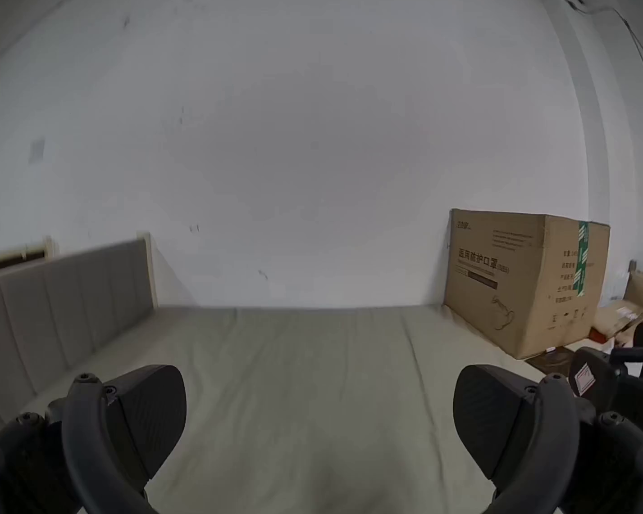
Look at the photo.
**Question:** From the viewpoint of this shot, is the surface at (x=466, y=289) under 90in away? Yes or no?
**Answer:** Yes.

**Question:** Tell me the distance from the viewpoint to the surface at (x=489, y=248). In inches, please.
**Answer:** Approximately 35.0in.

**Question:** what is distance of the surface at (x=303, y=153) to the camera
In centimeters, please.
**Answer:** It's 108.7cm away.

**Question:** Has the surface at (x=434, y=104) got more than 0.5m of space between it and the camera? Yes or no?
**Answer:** Yes.

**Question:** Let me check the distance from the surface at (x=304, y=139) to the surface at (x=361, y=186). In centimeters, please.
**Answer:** I get 33.5cm.

